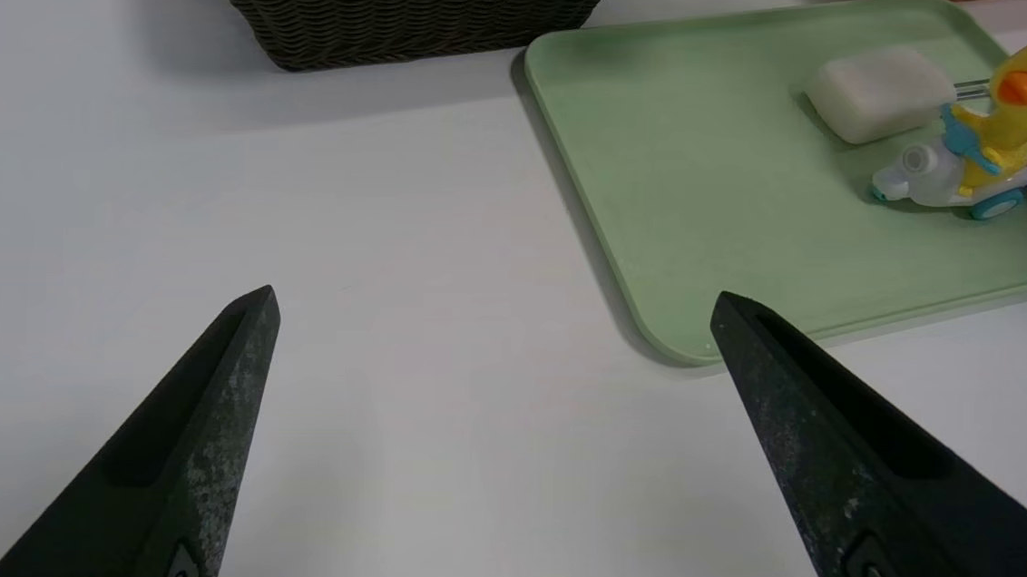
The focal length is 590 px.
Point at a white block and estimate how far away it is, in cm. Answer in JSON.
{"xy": [882, 89], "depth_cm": 39.3}
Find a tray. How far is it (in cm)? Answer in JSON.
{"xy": [720, 182], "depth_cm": 38.0}
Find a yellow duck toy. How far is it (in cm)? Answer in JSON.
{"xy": [1002, 128], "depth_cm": 32.5}
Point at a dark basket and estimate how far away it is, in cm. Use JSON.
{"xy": [317, 30], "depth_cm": 37.0}
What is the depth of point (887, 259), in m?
0.358
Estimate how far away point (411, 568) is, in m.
0.261
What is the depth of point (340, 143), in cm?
37.7
